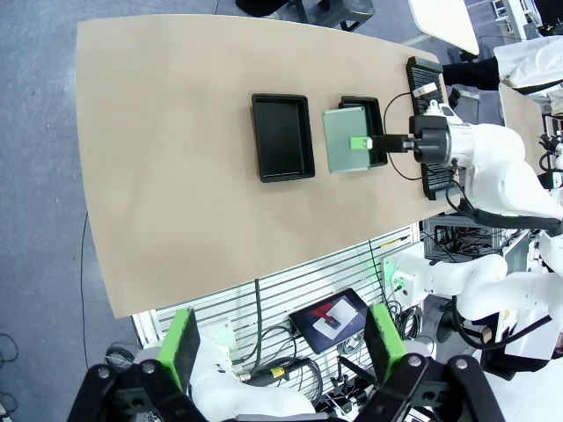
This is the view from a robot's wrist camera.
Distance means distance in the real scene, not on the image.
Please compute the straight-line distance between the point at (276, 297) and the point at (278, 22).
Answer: 0.726 m.
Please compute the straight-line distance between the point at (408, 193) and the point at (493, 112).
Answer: 3.154 m.
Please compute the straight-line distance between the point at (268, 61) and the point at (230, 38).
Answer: 0.108 m.
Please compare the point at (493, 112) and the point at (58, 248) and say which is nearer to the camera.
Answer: The point at (58, 248).
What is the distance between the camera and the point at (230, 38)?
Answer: 0.640 m.
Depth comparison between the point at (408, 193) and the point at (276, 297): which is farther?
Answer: The point at (408, 193).
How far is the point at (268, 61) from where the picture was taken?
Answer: 0.697 m.
